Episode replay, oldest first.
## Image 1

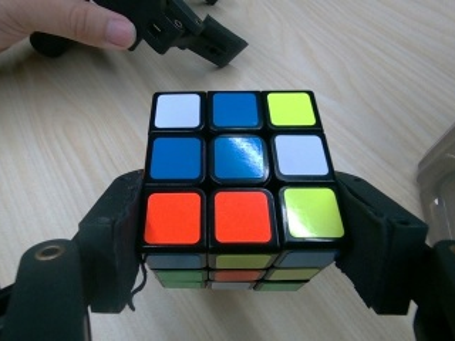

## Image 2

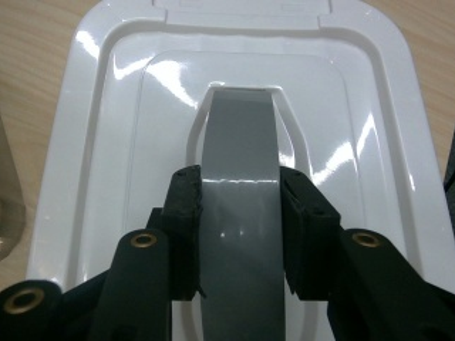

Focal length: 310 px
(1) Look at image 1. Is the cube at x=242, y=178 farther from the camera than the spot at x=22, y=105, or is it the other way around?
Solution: The spot at x=22, y=105
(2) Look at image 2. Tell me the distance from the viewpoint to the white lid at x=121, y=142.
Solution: Approximately 183mm
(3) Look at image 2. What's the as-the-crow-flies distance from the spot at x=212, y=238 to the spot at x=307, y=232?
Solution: Approximately 26mm
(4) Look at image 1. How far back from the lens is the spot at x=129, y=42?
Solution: Approximately 169mm
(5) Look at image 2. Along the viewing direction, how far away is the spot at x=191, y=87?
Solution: Approximately 196mm
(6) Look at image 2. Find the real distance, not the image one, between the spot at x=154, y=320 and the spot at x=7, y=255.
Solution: Approximately 168mm
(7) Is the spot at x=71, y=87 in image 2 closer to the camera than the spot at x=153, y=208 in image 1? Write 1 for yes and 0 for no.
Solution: 0
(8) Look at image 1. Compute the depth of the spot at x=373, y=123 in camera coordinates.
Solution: Approximately 215mm
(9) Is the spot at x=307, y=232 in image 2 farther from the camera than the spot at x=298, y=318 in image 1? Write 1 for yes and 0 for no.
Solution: 0
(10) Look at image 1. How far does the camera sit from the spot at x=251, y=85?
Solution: Approximately 225mm
